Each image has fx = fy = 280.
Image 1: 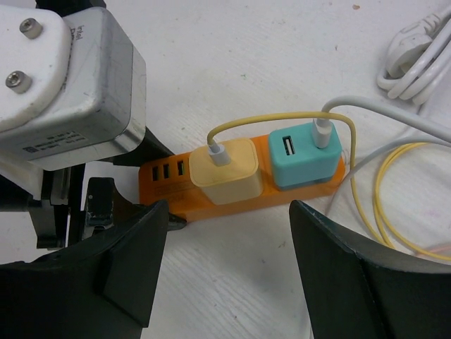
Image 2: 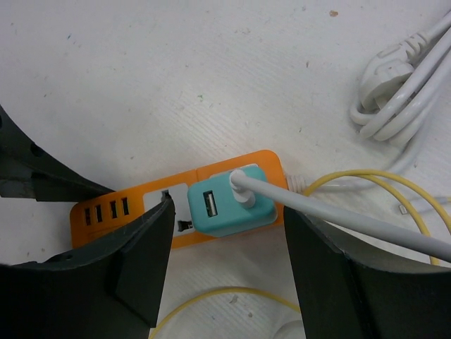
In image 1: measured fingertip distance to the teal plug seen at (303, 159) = 0.053 meters
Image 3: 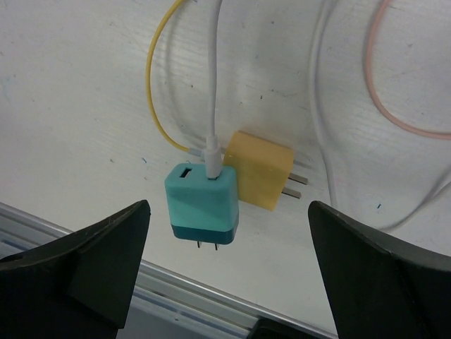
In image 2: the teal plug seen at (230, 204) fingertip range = 0.017 meters
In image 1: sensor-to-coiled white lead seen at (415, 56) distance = 0.208 meters
